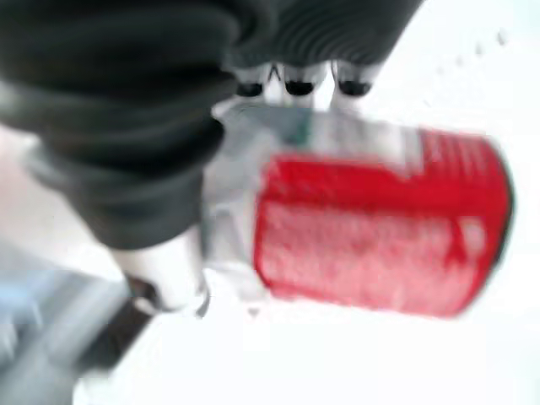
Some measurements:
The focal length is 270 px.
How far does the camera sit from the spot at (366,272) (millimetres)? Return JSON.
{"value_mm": 82}
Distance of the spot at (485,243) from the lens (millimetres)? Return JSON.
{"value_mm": 77}
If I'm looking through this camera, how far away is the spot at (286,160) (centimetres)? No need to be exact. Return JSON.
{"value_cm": 8}
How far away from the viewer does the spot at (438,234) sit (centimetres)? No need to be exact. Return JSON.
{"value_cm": 8}
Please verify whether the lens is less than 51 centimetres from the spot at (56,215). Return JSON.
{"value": true}
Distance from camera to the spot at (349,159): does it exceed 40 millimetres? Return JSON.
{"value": true}
